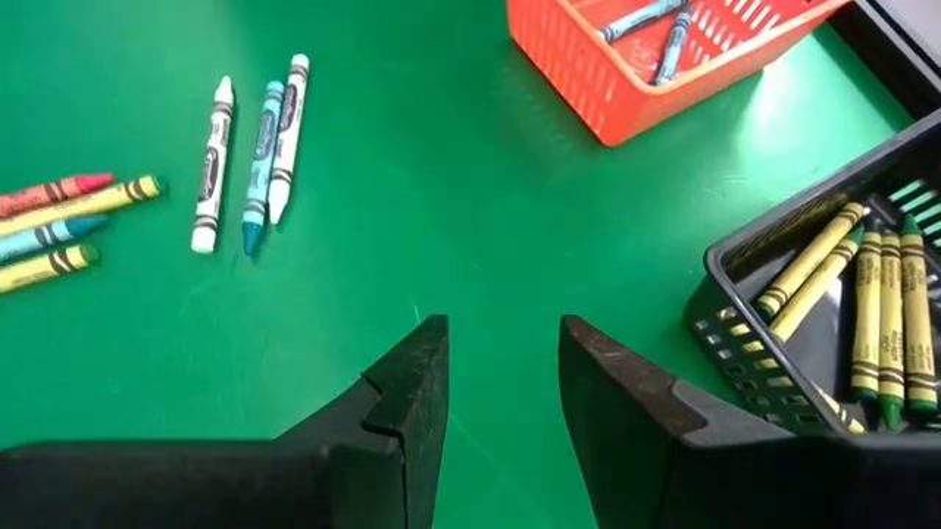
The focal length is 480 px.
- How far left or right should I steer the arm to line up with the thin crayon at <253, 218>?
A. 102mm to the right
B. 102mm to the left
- B. 102mm to the left
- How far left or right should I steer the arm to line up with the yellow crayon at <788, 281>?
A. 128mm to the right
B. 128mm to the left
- A. 128mm to the right
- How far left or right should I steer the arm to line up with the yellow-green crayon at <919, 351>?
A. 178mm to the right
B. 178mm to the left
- A. 178mm to the right
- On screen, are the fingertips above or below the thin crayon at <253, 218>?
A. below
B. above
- A. below
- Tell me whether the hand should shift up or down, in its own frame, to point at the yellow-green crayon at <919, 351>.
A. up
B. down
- B. down
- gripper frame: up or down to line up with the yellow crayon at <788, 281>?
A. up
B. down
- B. down
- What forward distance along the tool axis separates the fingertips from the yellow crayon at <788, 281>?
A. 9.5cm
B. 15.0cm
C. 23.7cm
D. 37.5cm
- A. 9.5cm
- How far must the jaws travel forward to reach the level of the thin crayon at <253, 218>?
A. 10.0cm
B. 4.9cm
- A. 10.0cm
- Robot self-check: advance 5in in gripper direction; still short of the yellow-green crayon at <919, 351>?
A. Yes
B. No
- B. No
